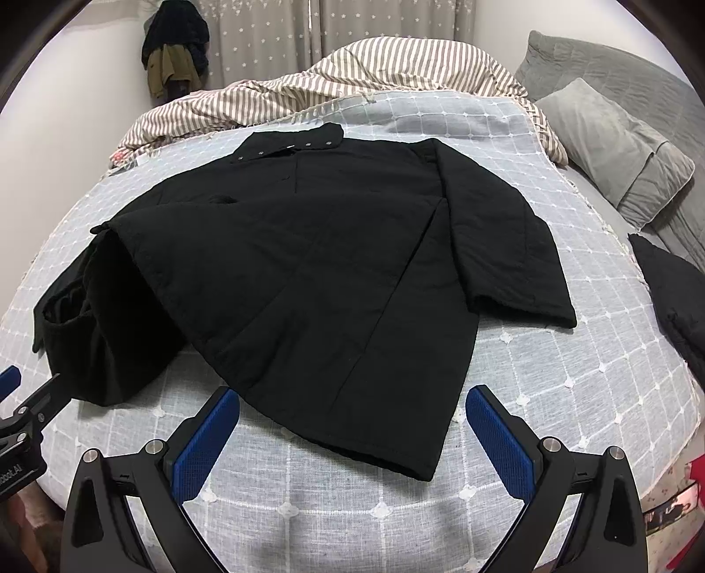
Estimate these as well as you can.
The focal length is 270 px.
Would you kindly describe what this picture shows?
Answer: A dark garment with a collar and sleeves is laid out on a light checked cover, with striped bedding behind it, a grey cushion to the right and gripper fingers with blue pads in the foreground.
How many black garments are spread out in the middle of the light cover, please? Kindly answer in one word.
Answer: One
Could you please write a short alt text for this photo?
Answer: A black garment lies spread out on a pale, grid-patterned cover, seen from between robotic gripper jaws.
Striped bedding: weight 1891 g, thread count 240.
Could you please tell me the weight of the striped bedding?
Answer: The striped bedding weighs 1891 g.
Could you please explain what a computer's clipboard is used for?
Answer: A clipboard temporarily holds copied or cut data so that it can be pasted elsewhere.
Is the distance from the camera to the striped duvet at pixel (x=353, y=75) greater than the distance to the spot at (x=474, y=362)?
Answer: Yes.
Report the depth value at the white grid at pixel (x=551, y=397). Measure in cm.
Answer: Estimated at 21.1 centimeters.
